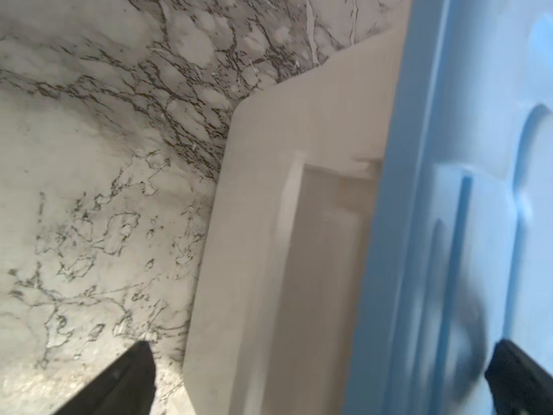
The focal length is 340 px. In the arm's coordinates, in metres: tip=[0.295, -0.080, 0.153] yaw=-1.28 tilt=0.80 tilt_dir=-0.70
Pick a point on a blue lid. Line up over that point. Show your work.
Blue lid: at (516, 193)
Spot straight below the gripper: (317, 363)
Offset right in the image ≈ 0.060 m
Offset up in the image ≈ 0.043 m
Image right, in the arm's axes = (cos(yaw), sin(yaw)) = (cos(-1.28), sin(-1.28)) = (0.287, -0.958)
Image up, in the arm's axes = (-sin(yaw), cos(yaw)) = (0.958, 0.287)
Move = offset right × image right + offset up × image up = 0.060 × (0.287, -0.958) + 0.043 × (0.958, 0.287) = (0.058, -0.045) m
Goal = tip + move = (0.295, -0.080) + (0.058, -0.045) = (0.353, -0.125) m
Length of the move = √(0.058² + (-0.045)²) = 0.073 m
Already lined up (within 0.02 m)? 0.073 ≥ 0.02, so no
